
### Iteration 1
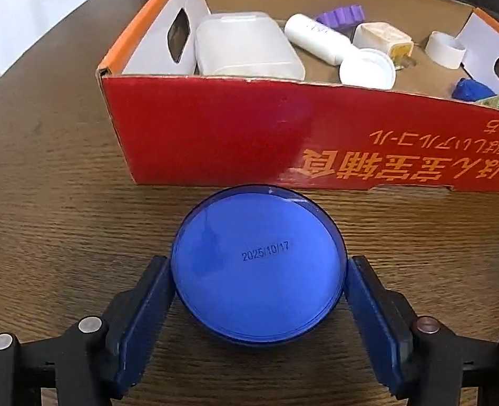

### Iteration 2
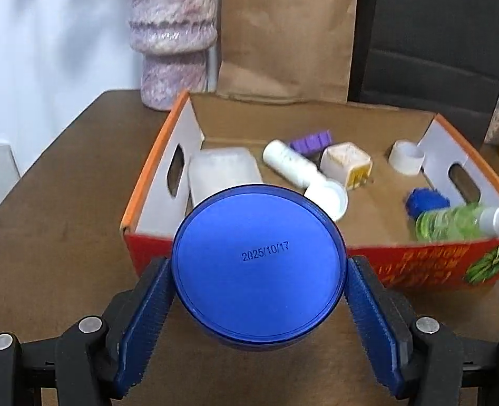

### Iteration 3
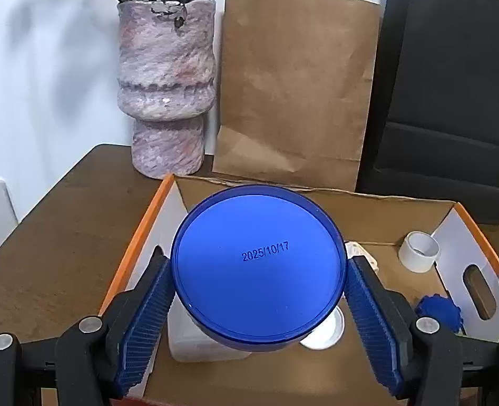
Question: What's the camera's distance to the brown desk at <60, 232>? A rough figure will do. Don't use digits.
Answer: Three hundred thirty-two millimetres

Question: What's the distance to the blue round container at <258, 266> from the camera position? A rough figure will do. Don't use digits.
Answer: One hundred sixteen millimetres

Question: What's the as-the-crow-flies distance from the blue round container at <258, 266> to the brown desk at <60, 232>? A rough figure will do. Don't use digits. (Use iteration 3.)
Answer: Three hundred ten millimetres

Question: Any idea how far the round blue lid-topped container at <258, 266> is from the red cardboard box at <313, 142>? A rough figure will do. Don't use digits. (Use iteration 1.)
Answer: Sixty-one millimetres

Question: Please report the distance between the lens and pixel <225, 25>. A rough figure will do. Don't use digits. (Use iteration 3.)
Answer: Three hundred eighty millimetres

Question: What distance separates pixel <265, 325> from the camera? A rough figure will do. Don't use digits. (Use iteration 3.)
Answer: One hundred four millimetres

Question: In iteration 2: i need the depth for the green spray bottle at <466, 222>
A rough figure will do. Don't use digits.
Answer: Two hundred thirteen millimetres

